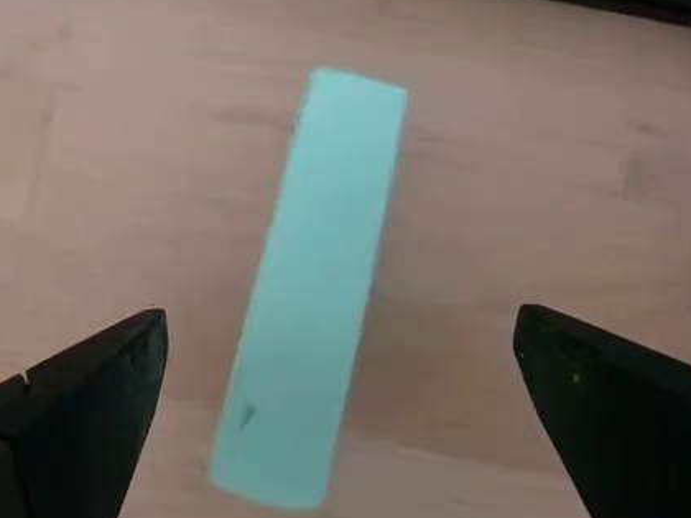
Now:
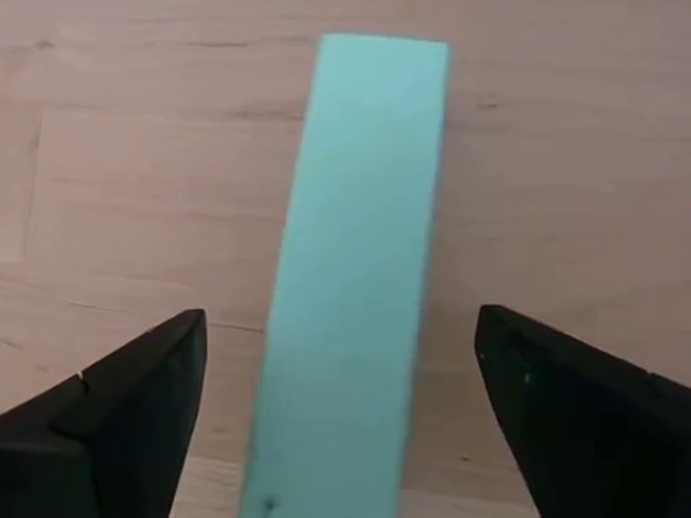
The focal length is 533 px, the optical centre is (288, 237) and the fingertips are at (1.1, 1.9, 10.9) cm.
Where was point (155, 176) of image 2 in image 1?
[153, 159]
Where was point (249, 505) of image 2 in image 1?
[232, 412]
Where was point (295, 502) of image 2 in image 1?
[270, 411]
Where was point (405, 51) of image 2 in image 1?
[375, 92]
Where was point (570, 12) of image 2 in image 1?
[495, 78]
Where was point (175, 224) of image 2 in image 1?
[168, 201]
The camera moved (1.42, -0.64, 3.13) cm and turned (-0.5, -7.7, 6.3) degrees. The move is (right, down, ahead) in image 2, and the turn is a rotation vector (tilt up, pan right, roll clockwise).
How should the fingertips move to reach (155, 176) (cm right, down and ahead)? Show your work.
Same point in image 1: (153, 159)
Lens distortion: small
Corrected for the turn = (153, 159) rotated by (0.5, 7.7, -6.3) degrees = (219, 167)
Disparity in x = 219 - 155 = 64 px
Pixels from centre = 219 - 288 = -69 px
Depth = (focal length × move right - pixels from centre × move ahead) / disparity = (533 × 1.42 - (-69) × 3.13) / 64 = (756.86 - (-215.97)) / 64 = 972.83 / 64 = 15.2 cm
Right of the camera = (x - centre x) × depth / focal length = (155 - 288) × 15.2 / 533 = -3.8 cm
Down from the camera = (y - centre y) × depth / focal length = (176 - 237) × 15.2 / 533 = -1.7 cm
From the fingertips = (right, down, depth) - fingertips = (-3.8, -1.7, 15.2) - (1.1, 1.9, 10.9) = (-4.9, -3.6, 4.3) cm
Between the fingers? no
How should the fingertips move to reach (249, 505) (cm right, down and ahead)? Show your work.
Same point in image 1: (232, 412)
Lens distortion: small
Corrected for the turn = (232, 412) rotated by (0.5, 7.7, -6.3) degrees = (323, 408)
Disparity in y = 408 - 505 = -97 px
Pixels from centre = 408 - 237 = 171 px
Depth = (focal length × move down - pixels from centre × move ahead) / disparity = (533 × (-0.64) - 171 × 3.13) / (-97) = (-341.12 - 535.23) / (-97) = -876.35 / (-97) = 9.0 cm
Right of the camera = (x - centre x) × depth / focal length = (249 - 288) × 9.0 / 533 = -0.7 cm
Down from the camera = (y - centre y) × depth / focal length = (505 - 237) × 9.0 / 533 = 4.5 cm
From the fingertips = (right, down, depth) - fingertips = (-0.7, 4.5, 9.0) - (1.1, 1.9, 10.9) = (-1.8, 2.6, -1.9) cm
Between the fingers? no
